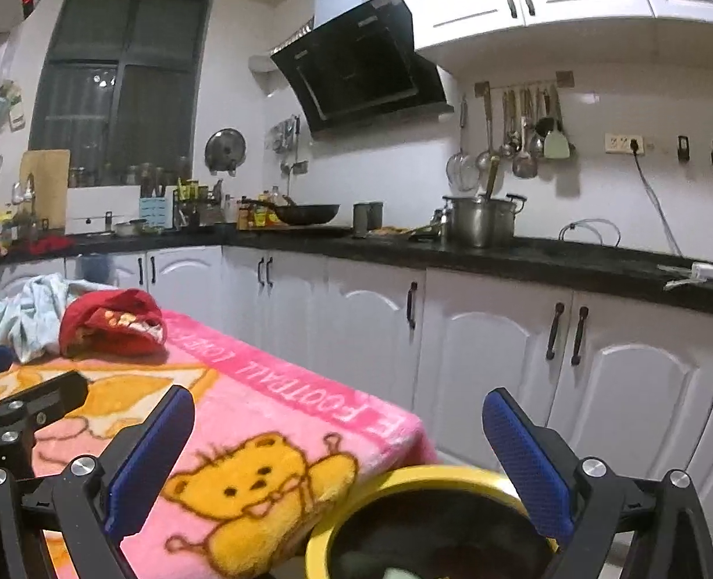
Prompt: The spot at pixel (x=249, y=274) is how far from the camera? Measure in cm. Round it. Answer in a sentence.
Response: The distance between the lens and the spot at pixel (x=249, y=274) is 160 centimeters.

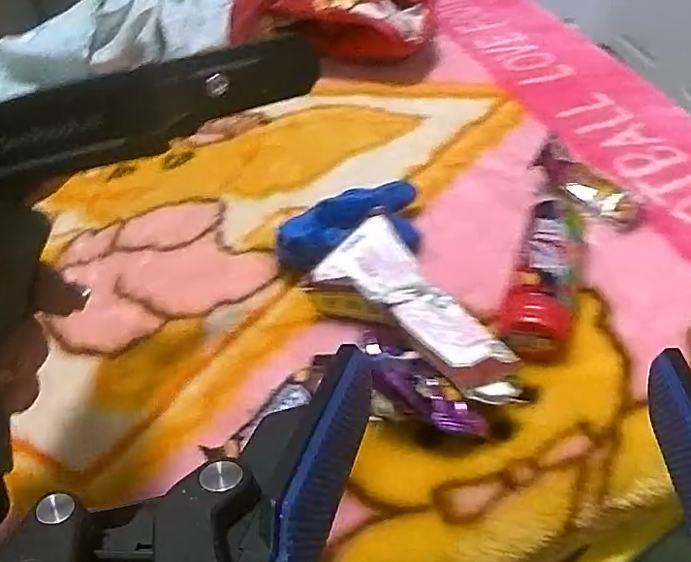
Prompt: The spot at pixel (x=680, y=37) is how far from the camera? Measure in cm. Round it. Answer in a sentence.
Response: The distance between the lens and the spot at pixel (x=680, y=37) is 110 centimeters.

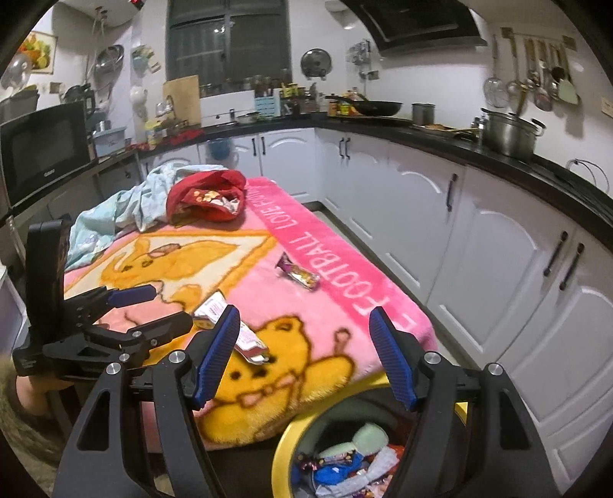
Prompt: The spot at pixel (x=393, y=374) is how far from the camera? Measure in cm. Round it. Answer in a sentence.
Response: The distance between the lens and the spot at pixel (x=393, y=374) is 8 centimeters.

